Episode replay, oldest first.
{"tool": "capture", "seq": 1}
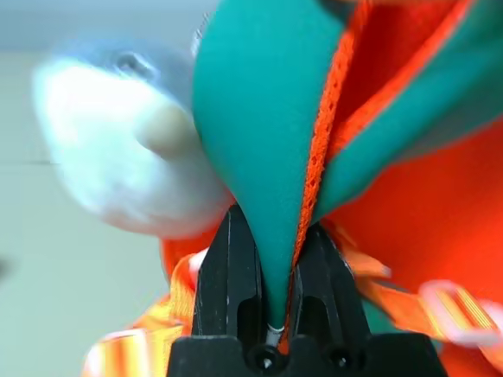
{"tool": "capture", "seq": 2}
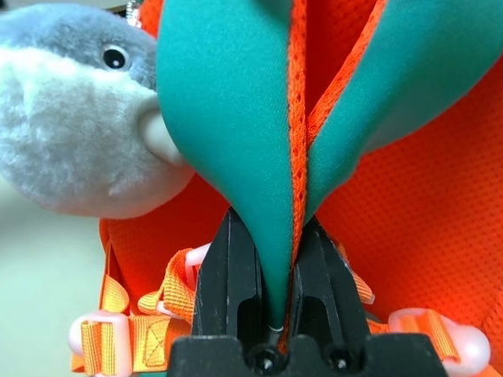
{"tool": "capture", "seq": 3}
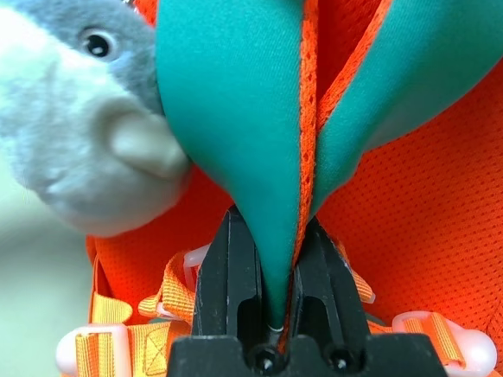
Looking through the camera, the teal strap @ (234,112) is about 3.1 inches away.
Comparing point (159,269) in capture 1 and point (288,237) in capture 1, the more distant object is point (159,269) in capture 1.
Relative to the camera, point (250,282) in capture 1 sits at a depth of 3.2 inches.
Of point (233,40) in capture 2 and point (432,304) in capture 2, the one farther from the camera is point (432,304) in capture 2.
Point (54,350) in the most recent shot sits 9.1 inches from the camera.
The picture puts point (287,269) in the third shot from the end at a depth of 3.6 inches.
